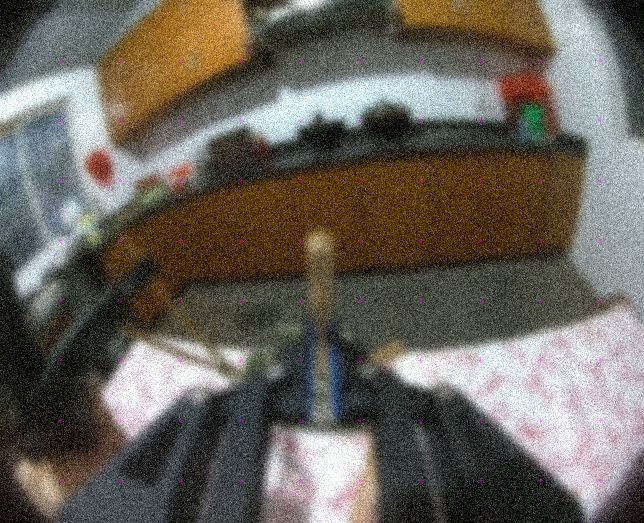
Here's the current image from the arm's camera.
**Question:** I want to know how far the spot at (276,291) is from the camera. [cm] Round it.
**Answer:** The depth is 166 cm.

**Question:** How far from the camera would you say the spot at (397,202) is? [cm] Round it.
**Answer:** Roughly 125 cm from the viewpoint.

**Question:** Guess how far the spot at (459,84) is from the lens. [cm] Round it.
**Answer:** The depth is 119 cm.

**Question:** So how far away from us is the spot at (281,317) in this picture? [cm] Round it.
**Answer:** The camera is 143 cm from the spot at (281,317).

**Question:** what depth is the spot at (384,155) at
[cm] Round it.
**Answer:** Looks like 112 cm.

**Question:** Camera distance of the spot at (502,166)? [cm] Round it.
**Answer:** Somewhere near 99 cm.

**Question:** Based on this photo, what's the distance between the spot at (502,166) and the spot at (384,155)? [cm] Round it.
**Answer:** I get 67 cm.

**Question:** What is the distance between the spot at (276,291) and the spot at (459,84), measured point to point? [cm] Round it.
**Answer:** Straight line: 198 cm.

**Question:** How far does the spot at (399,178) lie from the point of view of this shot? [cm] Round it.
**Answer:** The depth is 117 cm.

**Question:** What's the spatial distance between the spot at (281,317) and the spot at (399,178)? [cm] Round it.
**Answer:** Around 102 cm, point to point.

